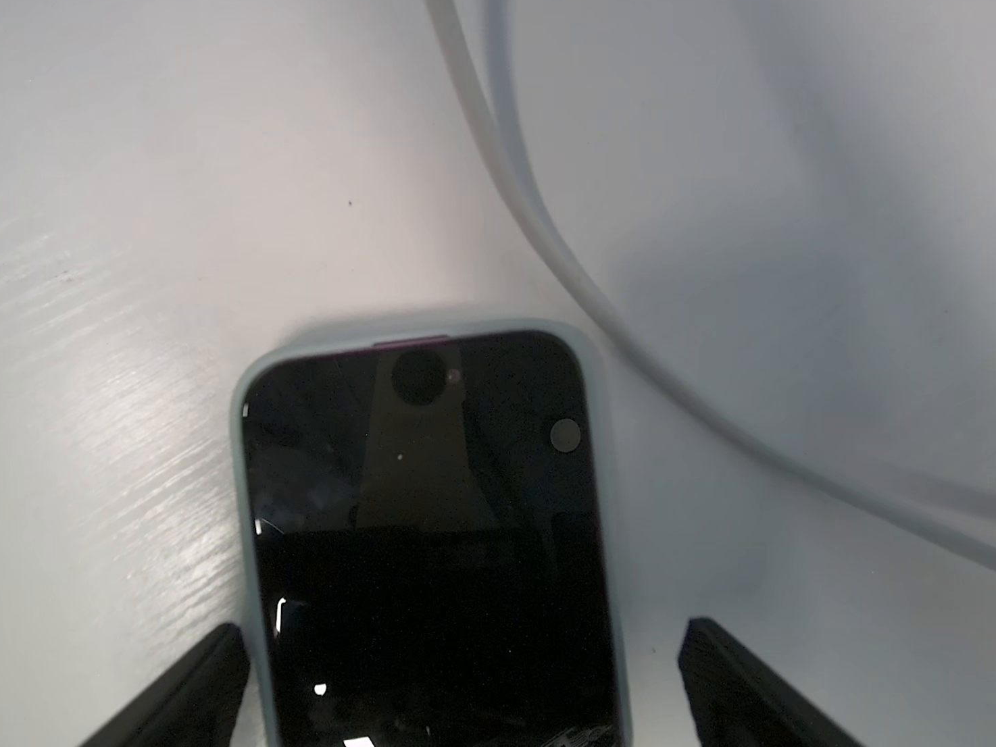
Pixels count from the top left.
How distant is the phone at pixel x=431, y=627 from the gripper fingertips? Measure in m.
0.009
